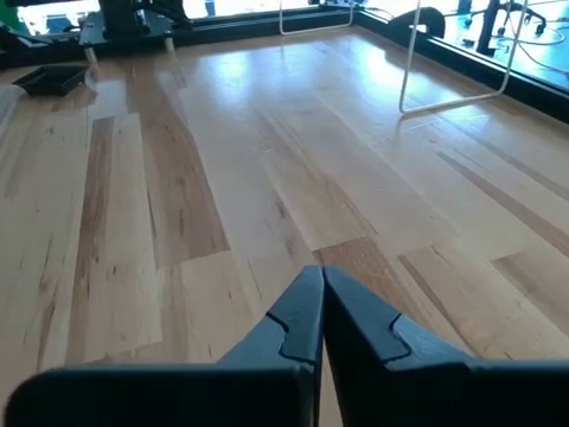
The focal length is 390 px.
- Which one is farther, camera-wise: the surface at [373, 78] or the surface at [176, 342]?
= surface at [373, 78]
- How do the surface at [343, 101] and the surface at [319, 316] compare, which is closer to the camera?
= surface at [319, 316]
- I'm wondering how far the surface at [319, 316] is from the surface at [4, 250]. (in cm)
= 24.2
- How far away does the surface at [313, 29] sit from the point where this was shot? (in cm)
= 62.7
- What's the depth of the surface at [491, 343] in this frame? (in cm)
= 17.7
